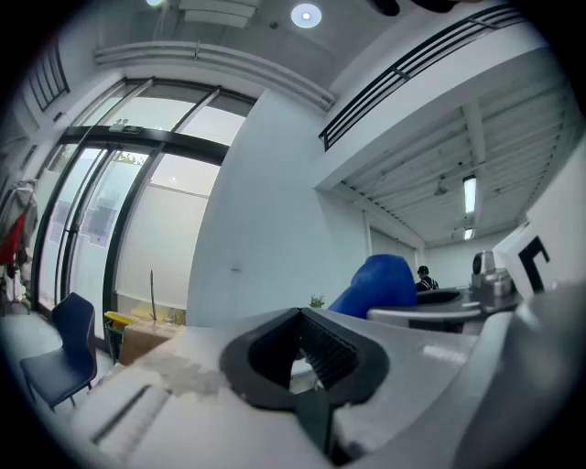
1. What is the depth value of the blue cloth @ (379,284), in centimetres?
~12.2 centimetres
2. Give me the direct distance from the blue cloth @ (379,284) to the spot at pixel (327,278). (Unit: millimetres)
~1484 millimetres
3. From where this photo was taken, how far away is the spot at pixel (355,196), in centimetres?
~200.1 centimetres
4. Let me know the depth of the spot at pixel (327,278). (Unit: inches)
~59.7 inches
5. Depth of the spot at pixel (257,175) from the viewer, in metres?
~1.372 metres
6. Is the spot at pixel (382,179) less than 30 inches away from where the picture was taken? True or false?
False
